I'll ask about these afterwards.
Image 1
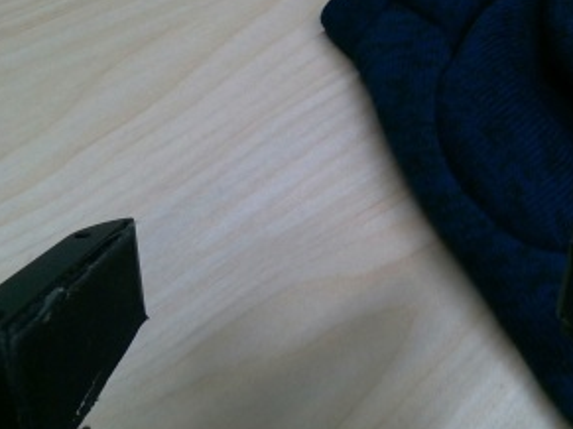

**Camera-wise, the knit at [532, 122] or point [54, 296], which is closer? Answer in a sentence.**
Between point [54, 296] and the knit at [532, 122], the nearer to the camera turns out to be point [54, 296].

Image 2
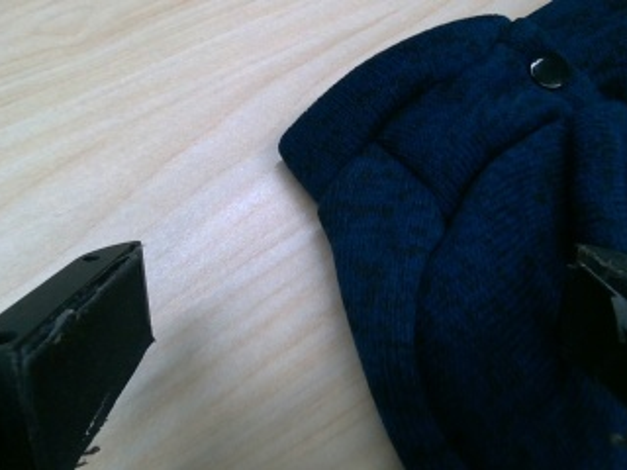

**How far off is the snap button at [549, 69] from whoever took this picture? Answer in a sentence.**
Along the camera's viewing axis, the snap button at [549, 69] is 11.7 cm out.

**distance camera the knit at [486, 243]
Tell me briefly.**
The depth of the knit at [486, 243] is 9.8 cm.

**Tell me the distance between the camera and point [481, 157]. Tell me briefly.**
Point [481, 157] has a depth from the camera of 10.5 cm.

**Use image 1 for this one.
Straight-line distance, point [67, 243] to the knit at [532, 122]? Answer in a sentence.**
The direct distance between point [67, 243] and the knit at [532, 122] works out to 14.0 cm.

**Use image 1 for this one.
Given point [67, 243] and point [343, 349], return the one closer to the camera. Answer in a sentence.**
Of point [343, 349] and point [67, 243], the one nearer the lens is point [67, 243].

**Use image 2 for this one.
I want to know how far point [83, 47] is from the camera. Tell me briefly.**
The z-distance from the camera to point [83, 47] is 14.4 cm.

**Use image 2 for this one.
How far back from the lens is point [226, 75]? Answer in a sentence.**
The estimated depth of point [226, 75] from the camera is 14.6 cm.

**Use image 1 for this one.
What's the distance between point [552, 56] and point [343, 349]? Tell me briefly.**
Straight-line distance, point [552, 56] to point [343, 349]: 12.3 cm.

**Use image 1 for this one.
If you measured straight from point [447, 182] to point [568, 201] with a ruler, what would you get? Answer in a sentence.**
In the real scene, point [447, 182] and point [568, 201] are separated by 3.8 cm, point to point.

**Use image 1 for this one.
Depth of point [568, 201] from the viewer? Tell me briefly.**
Point [568, 201] is at a depth of 13.1 cm.

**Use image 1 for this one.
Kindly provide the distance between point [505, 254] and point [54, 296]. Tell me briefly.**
The distance from point [505, 254] to point [54, 296] is 12.0 cm.

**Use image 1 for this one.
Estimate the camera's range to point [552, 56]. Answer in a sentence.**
The estimated depth of point [552, 56] from the camera is 14.2 cm.

